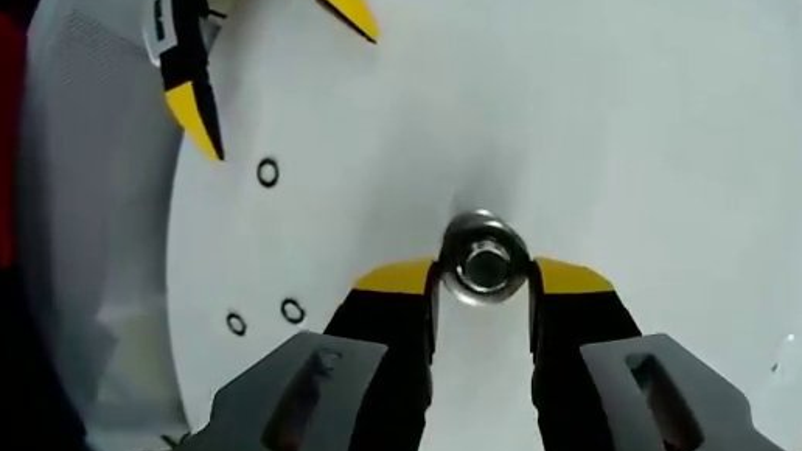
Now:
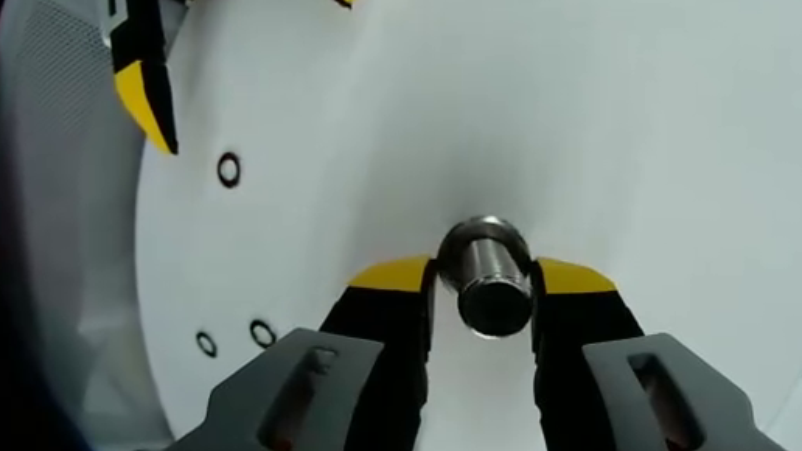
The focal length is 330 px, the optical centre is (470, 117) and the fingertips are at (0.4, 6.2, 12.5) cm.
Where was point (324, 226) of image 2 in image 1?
[348, 220]
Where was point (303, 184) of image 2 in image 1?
[333, 185]
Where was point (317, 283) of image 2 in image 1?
[335, 270]
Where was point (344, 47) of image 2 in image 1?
[366, 72]
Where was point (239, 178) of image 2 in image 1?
[277, 180]
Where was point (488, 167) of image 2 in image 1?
[484, 175]
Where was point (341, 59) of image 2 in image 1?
[365, 83]
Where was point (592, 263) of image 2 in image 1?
[589, 263]
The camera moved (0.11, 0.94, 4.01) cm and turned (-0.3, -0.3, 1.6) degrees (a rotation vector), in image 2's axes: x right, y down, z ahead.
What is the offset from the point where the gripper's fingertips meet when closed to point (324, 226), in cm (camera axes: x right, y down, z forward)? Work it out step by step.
Same point in image 1: (348, 220)
Lens distortion: too large to triangulate
Depth by eye: about 13.6 cm
Right of the camera: about -6.8 cm
Down from the camera: about 5.0 cm
From the fingertips = (right, down, depth) - fingertips = (-6.8, 5.0, 13.6) - (0.4, 6.2, 12.5) = (-7.2, -1.2, 1.1) cm
Would the fingertips close on that exact spot? no
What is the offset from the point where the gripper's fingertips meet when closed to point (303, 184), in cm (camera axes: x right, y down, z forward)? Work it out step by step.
Same point in image 1: (333, 185)
Lens distortion: too large to triangulate
Depth by eye: about 14.0 cm
Right of the camera: about -7.9 cm
Down from the camera: about 3.2 cm
From the fingertips = (right, down, depth) - fingertips = (-7.9, 3.2, 14.0) - (0.4, 6.2, 12.5) = (-8.3, -3.0, 1.5) cm
Would the fingertips close on that exact spot? no
